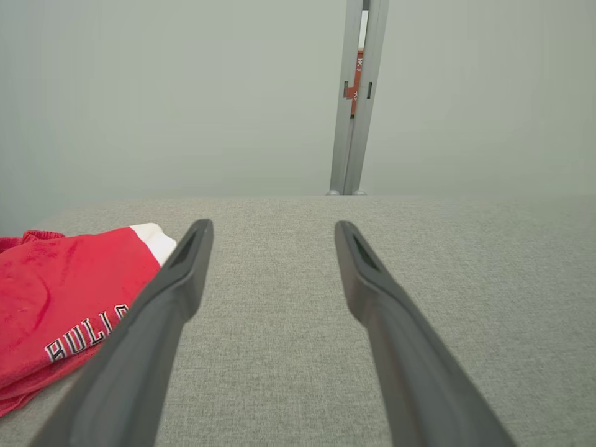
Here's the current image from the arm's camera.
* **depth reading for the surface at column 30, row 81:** 56 cm
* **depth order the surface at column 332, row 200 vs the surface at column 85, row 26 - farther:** the surface at column 85, row 26
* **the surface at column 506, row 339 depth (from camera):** 25 cm
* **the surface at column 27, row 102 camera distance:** 58 cm
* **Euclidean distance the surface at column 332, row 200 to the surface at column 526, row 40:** 59 cm
